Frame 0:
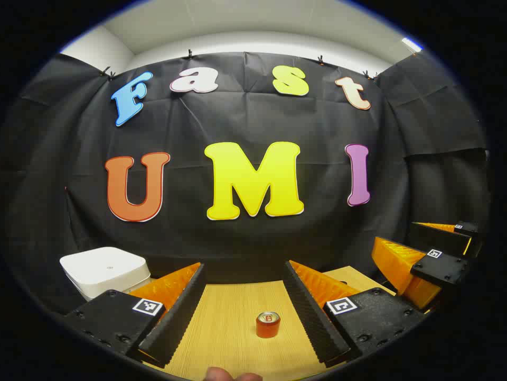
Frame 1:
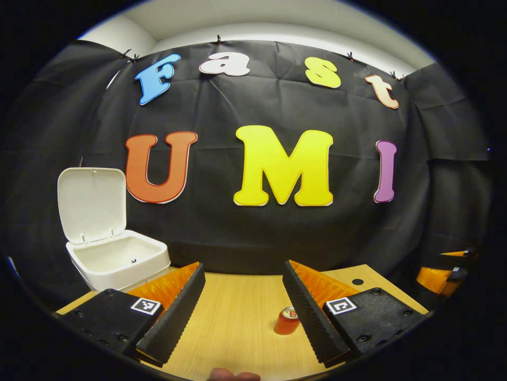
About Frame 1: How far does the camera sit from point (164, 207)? That's 57.4 cm.
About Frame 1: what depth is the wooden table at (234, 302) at 42.1 cm from the camera.
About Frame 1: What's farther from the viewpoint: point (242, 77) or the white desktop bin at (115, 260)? I'd go with point (242, 77).
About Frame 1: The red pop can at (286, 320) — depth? It's about 27.5 cm away.
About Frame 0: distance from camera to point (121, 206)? About 54.6 cm.
